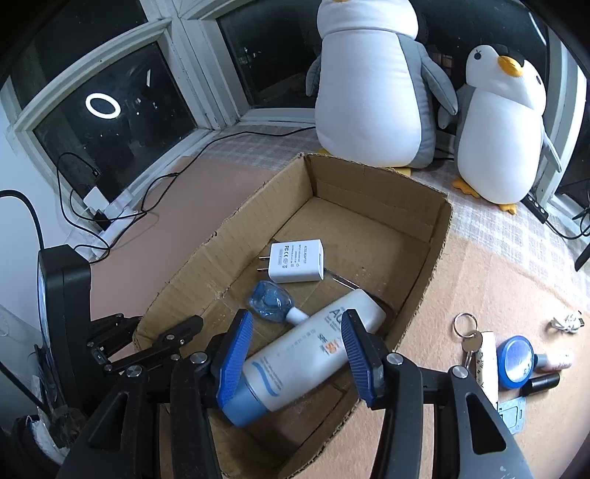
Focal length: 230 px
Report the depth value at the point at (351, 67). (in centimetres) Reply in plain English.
From the viewpoint of this photo, the point at (351, 67) is 18.7 centimetres away.
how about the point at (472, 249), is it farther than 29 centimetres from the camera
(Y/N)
N
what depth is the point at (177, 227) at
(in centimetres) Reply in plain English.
Seen from the camera, the point at (177, 227) lies at a depth of 32.2 centimetres.
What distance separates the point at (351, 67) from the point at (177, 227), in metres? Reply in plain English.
A string stretched from the point at (351, 67) to the point at (177, 227) would measure 0.330 metres.
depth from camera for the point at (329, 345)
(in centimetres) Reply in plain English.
The point at (329, 345) is at a depth of 15.3 centimetres.
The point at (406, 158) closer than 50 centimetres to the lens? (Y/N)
Y
